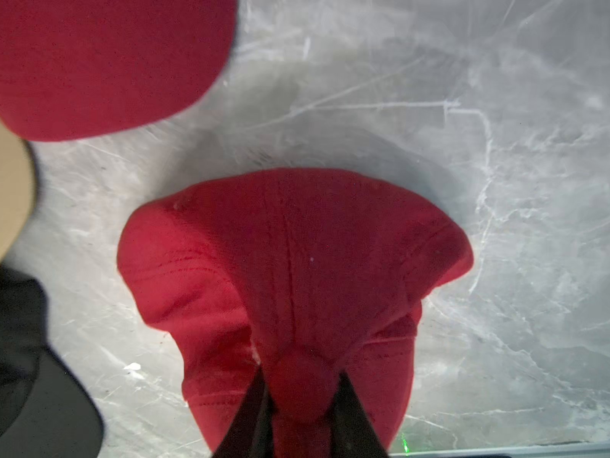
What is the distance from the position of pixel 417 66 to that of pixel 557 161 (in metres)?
0.110

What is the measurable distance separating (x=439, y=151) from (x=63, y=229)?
25.8 centimetres

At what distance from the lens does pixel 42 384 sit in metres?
0.208

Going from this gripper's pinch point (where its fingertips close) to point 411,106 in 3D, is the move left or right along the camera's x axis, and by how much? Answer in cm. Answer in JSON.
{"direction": "right", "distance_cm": 6.5}

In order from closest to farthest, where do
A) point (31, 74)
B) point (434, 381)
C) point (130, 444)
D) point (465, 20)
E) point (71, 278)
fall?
1. point (31, 74)
2. point (465, 20)
3. point (71, 278)
4. point (434, 381)
5. point (130, 444)

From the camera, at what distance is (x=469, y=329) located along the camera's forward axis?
210 mm

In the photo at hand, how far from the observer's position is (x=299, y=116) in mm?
154

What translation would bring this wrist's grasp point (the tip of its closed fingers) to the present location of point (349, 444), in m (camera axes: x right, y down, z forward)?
(0.011, -0.003, -0.037)

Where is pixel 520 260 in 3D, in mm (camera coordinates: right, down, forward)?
(157, 21, 190)

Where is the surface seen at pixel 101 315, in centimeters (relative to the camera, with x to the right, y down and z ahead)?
(-16.1, 6.4, 20.0)

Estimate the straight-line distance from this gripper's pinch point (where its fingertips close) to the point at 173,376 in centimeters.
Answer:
18.4

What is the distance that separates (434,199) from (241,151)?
13.0 centimetres

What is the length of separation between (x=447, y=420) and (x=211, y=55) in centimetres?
33.1

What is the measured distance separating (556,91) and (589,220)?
89 millimetres

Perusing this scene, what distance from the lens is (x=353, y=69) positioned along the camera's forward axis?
14.6cm

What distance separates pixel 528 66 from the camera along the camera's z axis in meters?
0.147

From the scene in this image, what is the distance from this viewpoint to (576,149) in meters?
0.164

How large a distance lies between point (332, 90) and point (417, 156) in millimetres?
66

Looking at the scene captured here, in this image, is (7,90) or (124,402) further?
(124,402)

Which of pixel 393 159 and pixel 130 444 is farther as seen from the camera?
pixel 130 444

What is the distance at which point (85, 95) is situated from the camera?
0.119 meters

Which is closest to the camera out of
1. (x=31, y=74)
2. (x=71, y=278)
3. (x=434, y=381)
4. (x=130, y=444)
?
(x=31, y=74)

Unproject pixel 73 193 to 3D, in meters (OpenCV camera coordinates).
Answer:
(-0.154, -0.022, 0.167)

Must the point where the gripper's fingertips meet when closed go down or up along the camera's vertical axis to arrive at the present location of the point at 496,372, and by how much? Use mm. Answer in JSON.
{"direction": "down", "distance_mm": 67}

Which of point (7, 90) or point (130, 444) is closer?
point (7, 90)

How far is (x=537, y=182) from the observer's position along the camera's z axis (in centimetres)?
17.0

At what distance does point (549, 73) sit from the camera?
0.488 feet
